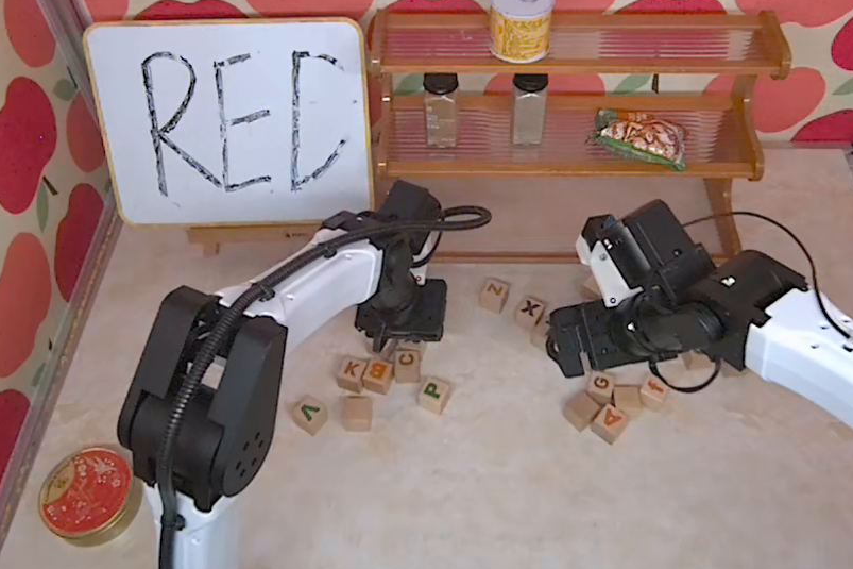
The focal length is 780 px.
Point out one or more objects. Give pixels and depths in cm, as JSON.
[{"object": "snack packet", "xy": [663, 138], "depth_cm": 95.4}, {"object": "yellow tin can", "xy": [522, 17], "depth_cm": 87.7}]
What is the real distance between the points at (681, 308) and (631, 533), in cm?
37.6
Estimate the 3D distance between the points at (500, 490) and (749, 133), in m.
0.549
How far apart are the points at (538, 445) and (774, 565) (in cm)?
28.1
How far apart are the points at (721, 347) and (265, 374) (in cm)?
33.7
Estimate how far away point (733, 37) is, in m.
1.106
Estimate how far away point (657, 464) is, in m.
0.909
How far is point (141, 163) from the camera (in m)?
1.028
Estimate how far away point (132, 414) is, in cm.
54.0
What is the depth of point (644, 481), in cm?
89.8
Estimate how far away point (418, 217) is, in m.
0.822
